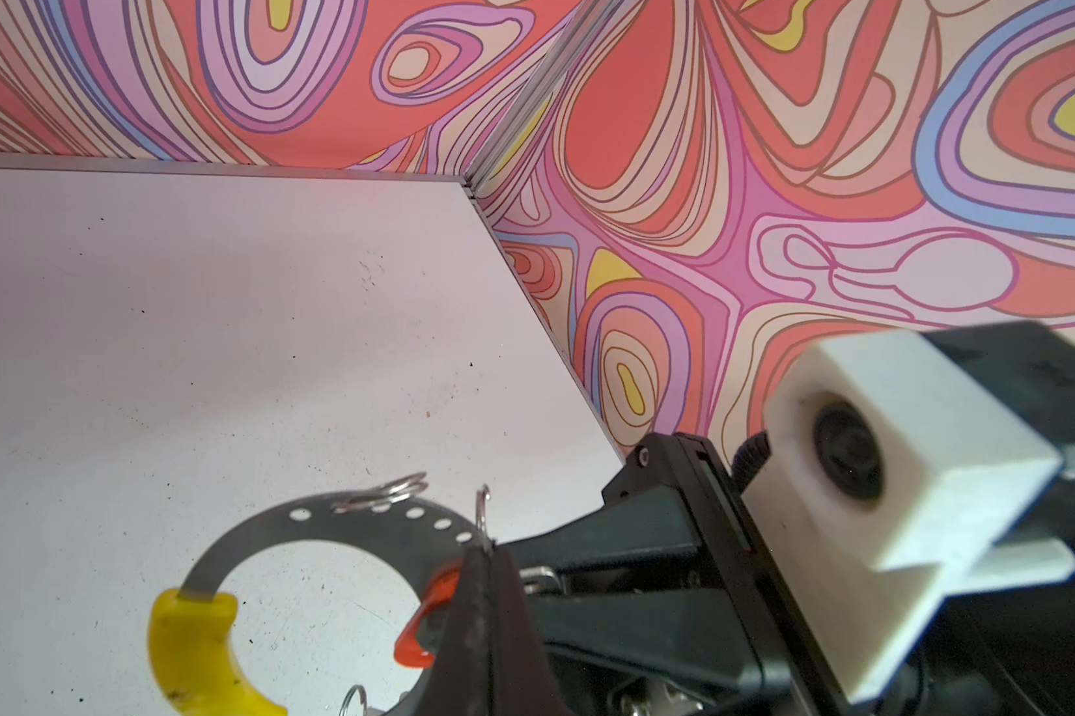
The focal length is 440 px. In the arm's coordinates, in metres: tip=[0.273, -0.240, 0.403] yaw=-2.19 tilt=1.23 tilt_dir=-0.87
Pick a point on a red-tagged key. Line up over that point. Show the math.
Red-tagged key: at (421, 625)
Where the gripper would land: (196, 676)
Error right in the picture ≈ 0.003 m
Error up in the picture ≈ -0.004 m
Picture right, in the arm's axes = (cos(yaw), sin(yaw)) = (cos(-2.19), sin(-2.19)) = (-0.580, -0.814)
Picture up, in the arm's axes = (-sin(yaw), cos(yaw)) = (0.814, -0.580)
Move = error right × picture right + error up × picture up = 0.003 × (-0.580, -0.814) + (-0.004) × (0.814, -0.580) = (-0.005, 0.000) m
New position = tip + move = (0.273, -0.240) + (-0.005, 0.000) = (0.268, -0.240) m
Length of the move = √((-0.005)² + 0.000²) = 0.005 m
Already lined up (within 0.02 m)? 0.005 < 0.02, so yes
